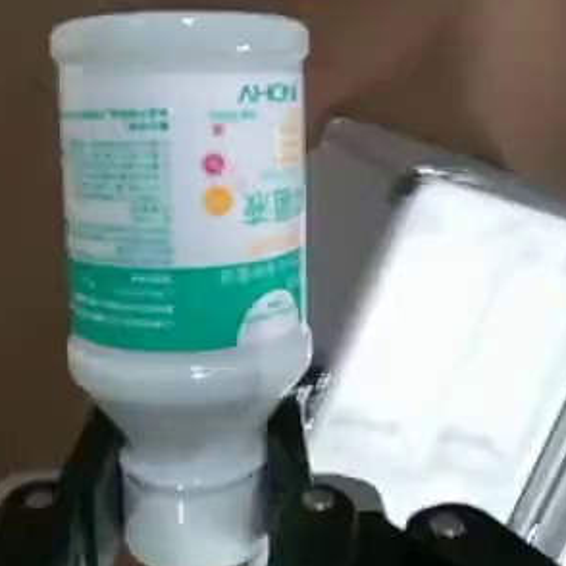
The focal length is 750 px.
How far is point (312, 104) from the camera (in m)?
0.430
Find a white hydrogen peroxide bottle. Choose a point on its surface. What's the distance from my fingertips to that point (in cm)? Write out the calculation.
Where the fingertips would meet: at (200, 437), depth ≈ 15.6 cm
White hydrogen peroxide bottle: at (183, 112), depth ≈ 11.9 cm
Forward = object depth - fingertip depth = 11.9 - 15.6 = -3.7 cm
Right of the fingertips ≈ -0.1 cm
Down from the fingertips ≈ -6.4 cm
Straight-line distance = √(forward² + right² + down²) = √((-3.7)² + (-0.1)² + (-6.4)²) = 7.4 cm
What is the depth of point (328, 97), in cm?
43.1
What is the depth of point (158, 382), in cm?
12.3
